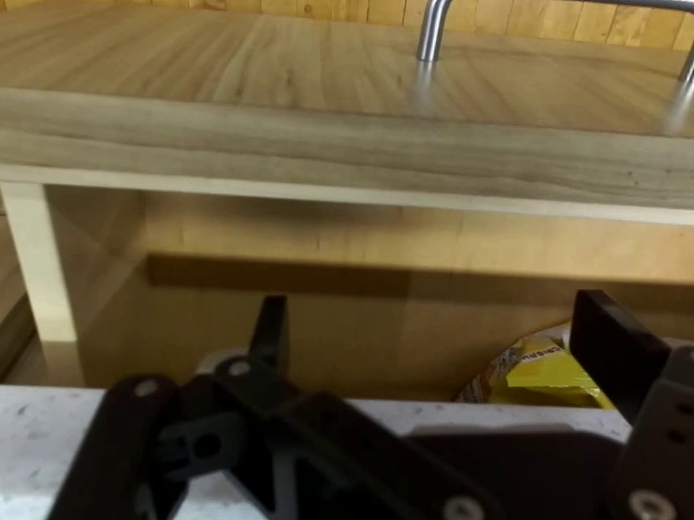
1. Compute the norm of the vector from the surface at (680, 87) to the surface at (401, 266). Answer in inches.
5 inches.
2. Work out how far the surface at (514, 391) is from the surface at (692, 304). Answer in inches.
5 inches.
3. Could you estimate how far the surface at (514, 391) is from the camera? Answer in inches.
10 inches.
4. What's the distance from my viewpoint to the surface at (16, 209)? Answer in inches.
6 inches.
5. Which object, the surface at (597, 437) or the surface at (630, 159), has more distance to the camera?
The surface at (630, 159).
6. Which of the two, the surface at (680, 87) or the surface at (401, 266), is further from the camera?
The surface at (401, 266).
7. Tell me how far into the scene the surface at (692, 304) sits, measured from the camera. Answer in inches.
12 inches.
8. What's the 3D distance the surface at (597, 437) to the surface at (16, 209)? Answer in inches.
7 inches.
